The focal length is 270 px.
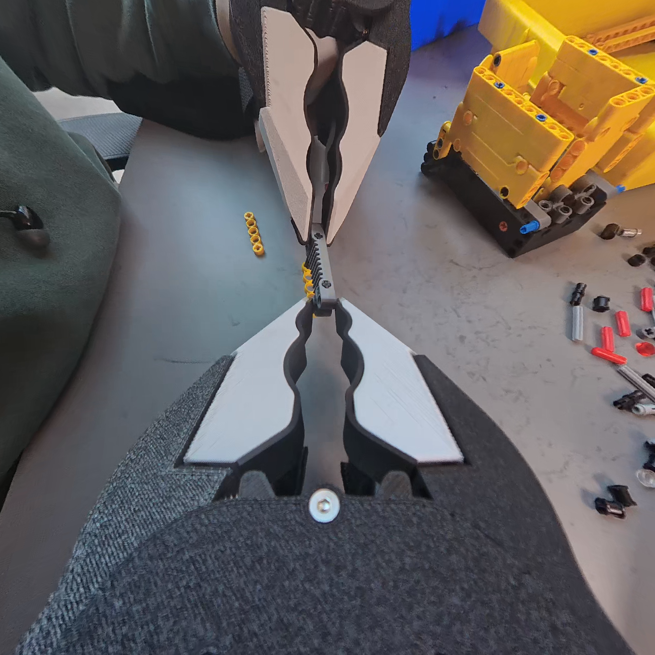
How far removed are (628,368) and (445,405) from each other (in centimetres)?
15.7

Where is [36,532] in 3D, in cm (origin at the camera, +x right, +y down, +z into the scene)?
(-14.8, 10.5, 14.0)

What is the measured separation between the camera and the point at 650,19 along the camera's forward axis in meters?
0.260

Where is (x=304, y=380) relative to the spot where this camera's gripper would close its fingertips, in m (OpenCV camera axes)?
(-0.014, 0.046, 0.012)

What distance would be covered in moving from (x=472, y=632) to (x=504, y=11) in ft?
1.233

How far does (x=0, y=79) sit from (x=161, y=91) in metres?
0.122

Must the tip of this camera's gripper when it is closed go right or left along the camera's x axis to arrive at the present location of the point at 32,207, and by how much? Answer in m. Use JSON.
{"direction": "left", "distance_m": 0.169}

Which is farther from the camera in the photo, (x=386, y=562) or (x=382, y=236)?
(x=382, y=236)

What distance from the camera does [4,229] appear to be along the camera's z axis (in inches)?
5.60

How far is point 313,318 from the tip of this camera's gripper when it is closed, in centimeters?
3.1

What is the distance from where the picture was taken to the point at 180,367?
171mm

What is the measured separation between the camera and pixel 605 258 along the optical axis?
7.36 inches

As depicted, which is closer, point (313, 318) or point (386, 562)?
point (386, 562)

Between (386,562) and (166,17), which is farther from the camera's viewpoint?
(166,17)

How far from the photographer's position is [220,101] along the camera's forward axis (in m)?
0.244

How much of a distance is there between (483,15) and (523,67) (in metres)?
0.140

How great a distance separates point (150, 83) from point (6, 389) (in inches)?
10.78

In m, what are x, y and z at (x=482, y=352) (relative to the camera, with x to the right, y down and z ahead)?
(0.094, 0.015, 0.167)

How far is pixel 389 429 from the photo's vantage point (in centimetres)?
7.0

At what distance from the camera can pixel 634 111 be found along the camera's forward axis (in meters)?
0.129

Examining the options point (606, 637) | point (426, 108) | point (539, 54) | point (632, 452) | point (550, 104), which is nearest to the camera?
point (606, 637)

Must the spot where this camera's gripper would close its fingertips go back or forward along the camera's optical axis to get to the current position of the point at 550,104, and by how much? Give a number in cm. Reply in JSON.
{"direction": "forward", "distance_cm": 3.1}

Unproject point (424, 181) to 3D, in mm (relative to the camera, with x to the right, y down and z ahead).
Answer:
(78, -118, 222)

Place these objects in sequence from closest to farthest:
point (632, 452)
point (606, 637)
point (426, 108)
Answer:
point (606, 637) < point (632, 452) < point (426, 108)

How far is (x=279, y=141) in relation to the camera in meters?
0.136

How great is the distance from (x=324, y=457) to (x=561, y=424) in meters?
0.130

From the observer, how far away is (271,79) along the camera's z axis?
130 mm
